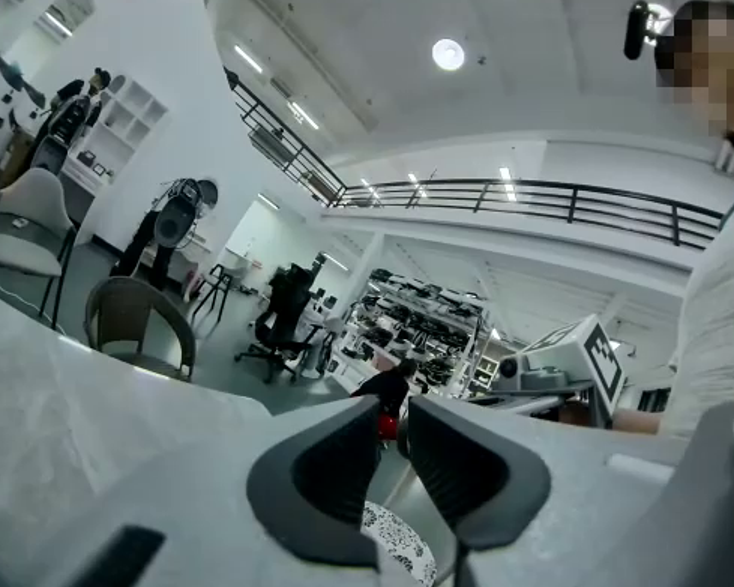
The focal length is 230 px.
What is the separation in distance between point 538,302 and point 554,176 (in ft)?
7.13

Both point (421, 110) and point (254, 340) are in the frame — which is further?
point (421, 110)

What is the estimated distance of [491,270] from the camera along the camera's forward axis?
134.82 inches

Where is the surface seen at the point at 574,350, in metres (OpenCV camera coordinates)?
(0.147, 0.043, 0.122)

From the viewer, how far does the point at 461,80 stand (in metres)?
3.17

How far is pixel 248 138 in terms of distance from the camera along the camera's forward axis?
9.104ft

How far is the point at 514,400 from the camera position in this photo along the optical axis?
0.15 meters

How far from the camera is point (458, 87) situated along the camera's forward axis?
10.980ft

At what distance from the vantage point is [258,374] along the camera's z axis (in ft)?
7.24

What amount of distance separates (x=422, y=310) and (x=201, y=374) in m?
2.42

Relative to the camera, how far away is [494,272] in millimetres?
3412

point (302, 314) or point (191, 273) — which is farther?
point (191, 273)

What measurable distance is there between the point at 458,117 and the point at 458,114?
6.7cm

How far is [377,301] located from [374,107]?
5.16 m

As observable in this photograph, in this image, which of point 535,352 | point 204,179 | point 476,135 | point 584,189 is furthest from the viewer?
point 476,135

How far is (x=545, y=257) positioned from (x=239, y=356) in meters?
3.37

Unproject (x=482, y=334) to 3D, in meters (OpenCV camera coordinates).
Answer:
(1.366, 0.496, 2.468)

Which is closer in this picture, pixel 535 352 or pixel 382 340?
pixel 535 352

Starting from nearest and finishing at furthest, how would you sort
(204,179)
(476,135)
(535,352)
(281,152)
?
(535,352)
(204,179)
(476,135)
(281,152)

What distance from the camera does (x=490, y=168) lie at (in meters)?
4.59

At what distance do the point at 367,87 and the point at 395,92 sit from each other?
83.0cm

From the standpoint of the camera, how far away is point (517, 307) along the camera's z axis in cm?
398.2

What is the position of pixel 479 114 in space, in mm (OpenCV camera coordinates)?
(2203, -3684, 3528)
